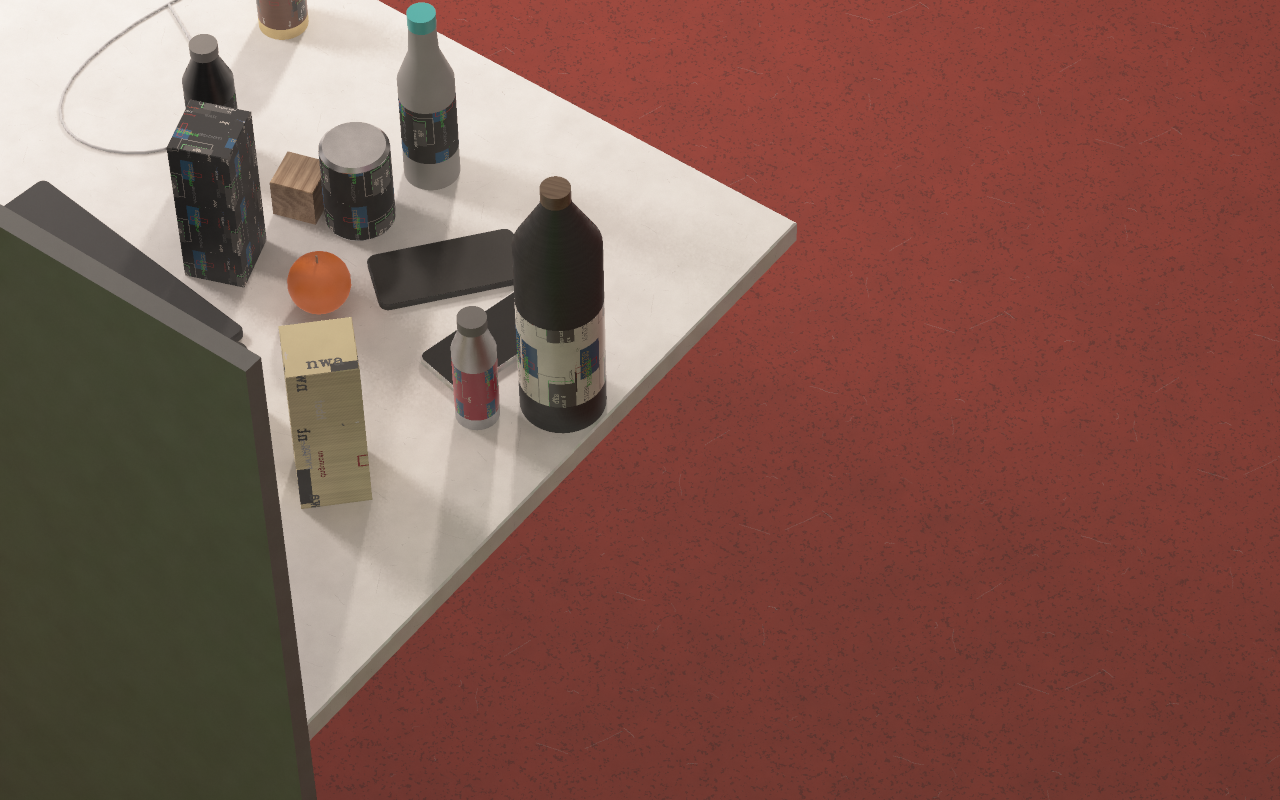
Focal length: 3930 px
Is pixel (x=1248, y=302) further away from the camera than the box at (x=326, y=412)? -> Yes
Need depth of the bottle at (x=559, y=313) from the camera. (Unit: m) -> 3.79 m
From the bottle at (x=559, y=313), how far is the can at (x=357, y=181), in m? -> 0.35 m
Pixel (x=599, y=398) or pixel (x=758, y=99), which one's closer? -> Pixel (x=599, y=398)
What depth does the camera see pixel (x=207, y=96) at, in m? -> 4.07 m
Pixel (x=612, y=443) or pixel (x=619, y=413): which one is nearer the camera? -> Pixel (x=619, y=413)
